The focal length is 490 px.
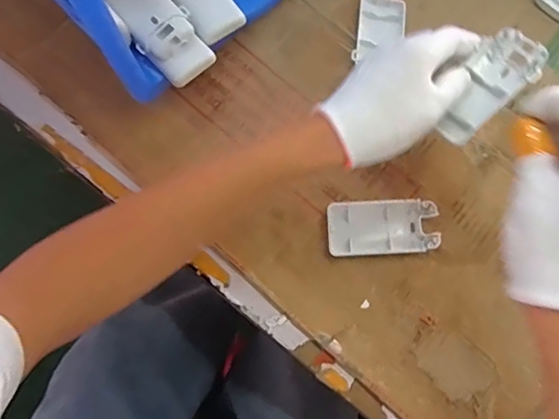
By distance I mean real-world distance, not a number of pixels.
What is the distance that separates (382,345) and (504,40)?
10.16 inches

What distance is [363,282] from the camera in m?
0.421

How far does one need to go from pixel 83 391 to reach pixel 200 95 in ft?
0.987

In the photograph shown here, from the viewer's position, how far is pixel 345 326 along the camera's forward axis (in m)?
0.413

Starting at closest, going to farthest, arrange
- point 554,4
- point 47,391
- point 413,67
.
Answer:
point 413,67 < point 554,4 < point 47,391

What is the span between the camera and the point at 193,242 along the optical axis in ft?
1.164

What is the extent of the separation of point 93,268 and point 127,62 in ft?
0.529

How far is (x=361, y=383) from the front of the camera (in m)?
0.405

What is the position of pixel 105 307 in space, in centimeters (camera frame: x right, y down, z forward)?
(-11.6, 6.5, 36.3)

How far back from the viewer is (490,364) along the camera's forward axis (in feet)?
1.309

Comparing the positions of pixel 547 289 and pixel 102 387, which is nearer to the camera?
pixel 547 289

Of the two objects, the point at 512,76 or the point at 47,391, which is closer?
the point at 512,76

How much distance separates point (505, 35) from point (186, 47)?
258 mm

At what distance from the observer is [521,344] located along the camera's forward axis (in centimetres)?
40.0

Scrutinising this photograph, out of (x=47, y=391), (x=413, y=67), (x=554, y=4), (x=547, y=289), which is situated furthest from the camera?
(x=47, y=391)

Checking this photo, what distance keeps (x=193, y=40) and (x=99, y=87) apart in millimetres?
111

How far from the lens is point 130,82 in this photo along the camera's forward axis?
0.416 metres

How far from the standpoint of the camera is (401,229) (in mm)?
424

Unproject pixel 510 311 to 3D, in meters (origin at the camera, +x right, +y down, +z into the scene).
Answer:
(0.194, 0.084, 0.403)

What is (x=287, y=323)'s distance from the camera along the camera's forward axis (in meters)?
0.422

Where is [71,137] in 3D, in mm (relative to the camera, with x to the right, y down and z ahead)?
(-216, -79, 545)

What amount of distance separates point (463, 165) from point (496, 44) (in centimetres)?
12.6

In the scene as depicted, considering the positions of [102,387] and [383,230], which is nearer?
[383,230]
